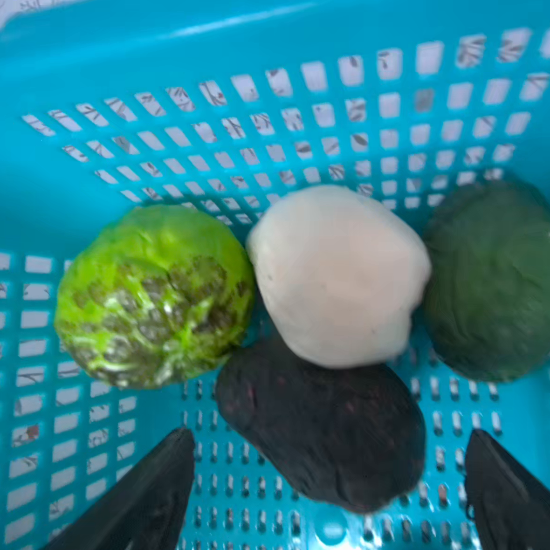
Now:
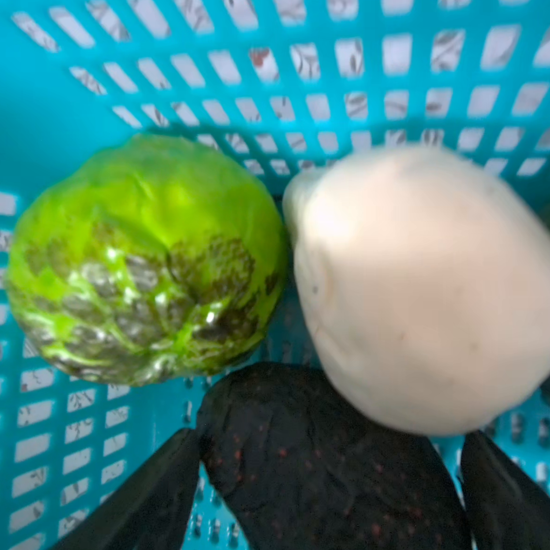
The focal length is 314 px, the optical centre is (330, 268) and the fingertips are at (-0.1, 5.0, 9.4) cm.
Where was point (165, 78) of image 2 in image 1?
[159, 171]
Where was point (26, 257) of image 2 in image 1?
[73, 298]
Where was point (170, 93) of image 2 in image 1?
[162, 179]
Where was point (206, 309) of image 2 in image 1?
[198, 308]
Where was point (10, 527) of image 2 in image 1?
[50, 514]
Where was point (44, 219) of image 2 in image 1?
[81, 271]
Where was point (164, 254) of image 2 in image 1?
[165, 274]
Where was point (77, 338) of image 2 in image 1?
[113, 348]
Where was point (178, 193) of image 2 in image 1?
[167, 235]
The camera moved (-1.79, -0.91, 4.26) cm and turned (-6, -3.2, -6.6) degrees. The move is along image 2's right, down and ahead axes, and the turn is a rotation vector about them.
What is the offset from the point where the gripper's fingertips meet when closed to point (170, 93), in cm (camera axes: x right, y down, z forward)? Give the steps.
In image 1: (162, 179)
Lens distortion: small, but non-square pixels can throw off triangulation
Depth ≈ 10.1 cm
Right of the camera ≈ -5.2 cm
Down from the camera ≈ -5.3 cm
From the fingertips = (right, down, depth) − fingertips = (-5.2, -5.3, 10.1) − (-0.1, 5.0, 9.4) = (-5.1, -10.3, 0.7) cm
Would the fingertips close on that exact spot? no
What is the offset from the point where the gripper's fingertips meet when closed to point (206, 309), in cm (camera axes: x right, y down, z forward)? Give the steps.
In image 1: (198, 308)
Lens distortion: small, but non-square pixels can throw off triangulation
Depth ≈ 8.5 cm
Right of the camera = (x − centre x) × depth / focal length = (206 − 330) × 8.5 / 314 = -3.4 cm
Down from the camera = (y − centre y) × depth / focal length = (309 − 268) × 8.5 / 314 = 1.1 cm
From the fingertips = (right, down, depth) − fingertips = (-3.4, 1.1, 8.5) − (-0.1, 5.0, 9.4) = (-3.3, -3.9, -0.9) cm
Would the fingertips close on that exact spot? no
